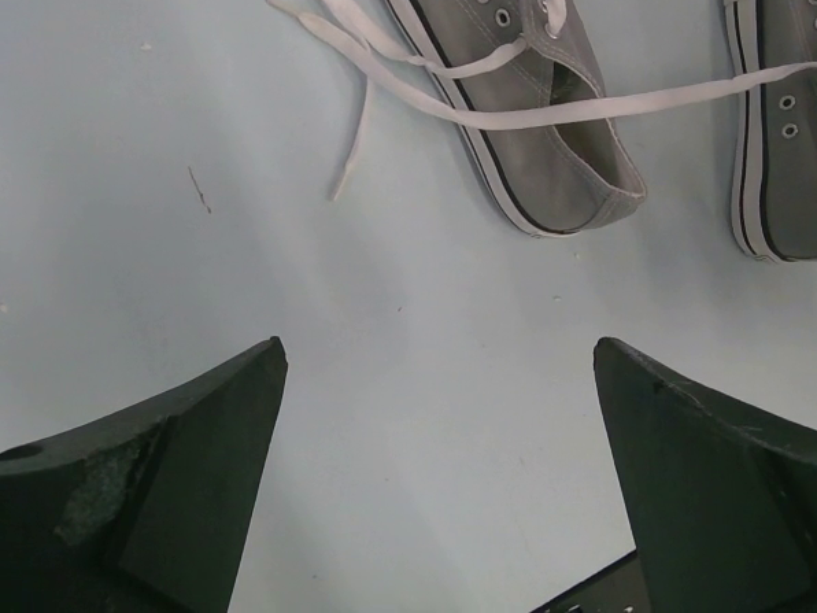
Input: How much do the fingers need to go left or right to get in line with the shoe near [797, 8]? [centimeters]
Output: right 21.9 cm
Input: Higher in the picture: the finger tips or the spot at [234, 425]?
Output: the finger tips
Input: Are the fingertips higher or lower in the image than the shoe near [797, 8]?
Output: lower
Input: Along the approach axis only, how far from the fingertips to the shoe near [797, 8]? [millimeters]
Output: about 255 mm
